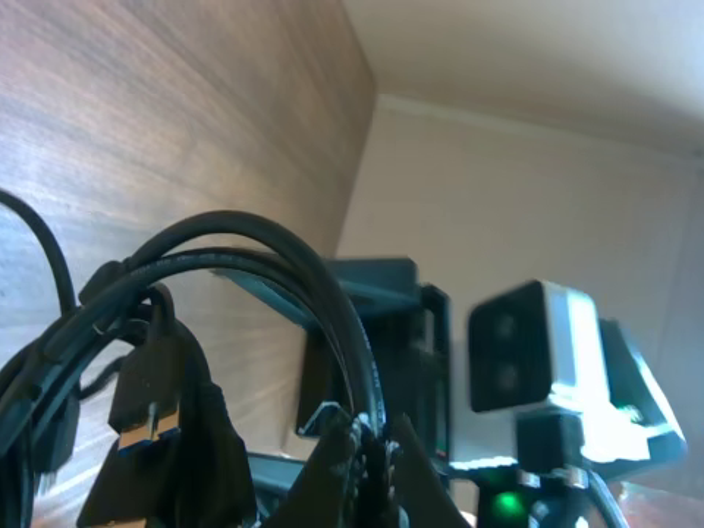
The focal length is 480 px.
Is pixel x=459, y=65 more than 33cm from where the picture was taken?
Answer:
Yes
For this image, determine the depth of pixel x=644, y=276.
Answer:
86.2cm
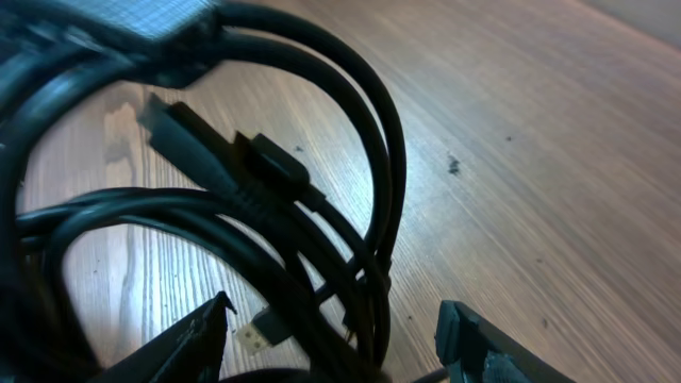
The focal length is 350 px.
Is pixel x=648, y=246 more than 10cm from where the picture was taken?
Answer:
Yes
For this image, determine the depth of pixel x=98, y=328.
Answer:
35.8cm
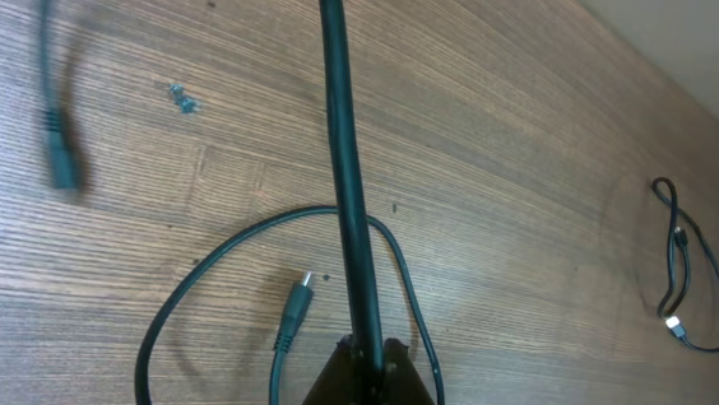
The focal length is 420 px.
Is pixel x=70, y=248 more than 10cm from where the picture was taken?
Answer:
Yes
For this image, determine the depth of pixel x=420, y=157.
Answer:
32.9cm
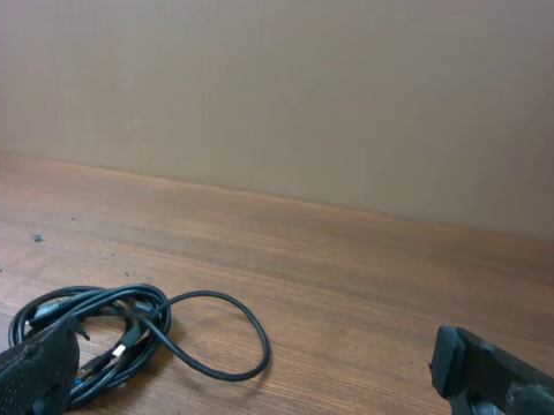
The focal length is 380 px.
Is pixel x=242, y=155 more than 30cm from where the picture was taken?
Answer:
Yes
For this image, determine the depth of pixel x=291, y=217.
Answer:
58.8cm
